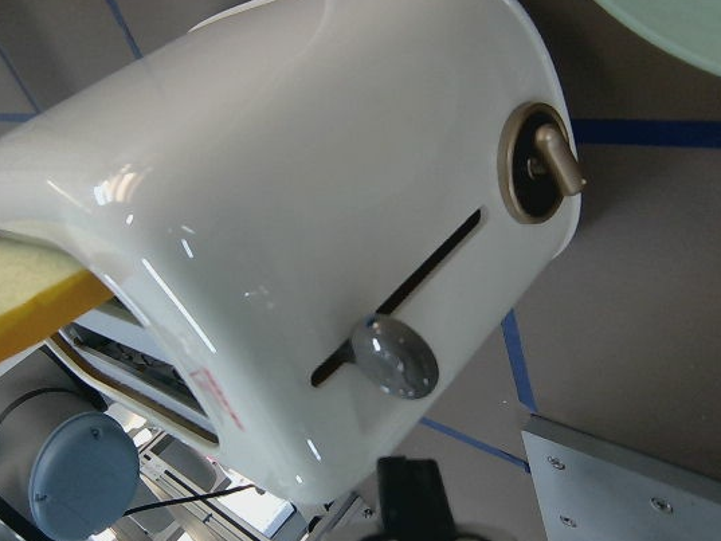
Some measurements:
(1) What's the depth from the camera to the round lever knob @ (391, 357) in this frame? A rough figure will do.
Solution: approx. 14 centimeters
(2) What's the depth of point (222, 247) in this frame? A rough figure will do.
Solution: approx. 14 centimeters
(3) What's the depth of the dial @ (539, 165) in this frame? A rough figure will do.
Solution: approx. 20 centimeters
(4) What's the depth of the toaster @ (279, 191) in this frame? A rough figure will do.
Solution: approx. 15 centimeters
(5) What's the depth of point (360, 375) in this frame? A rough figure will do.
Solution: approx. 16 centimeters
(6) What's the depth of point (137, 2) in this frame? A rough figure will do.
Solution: approx. 37 centimeters
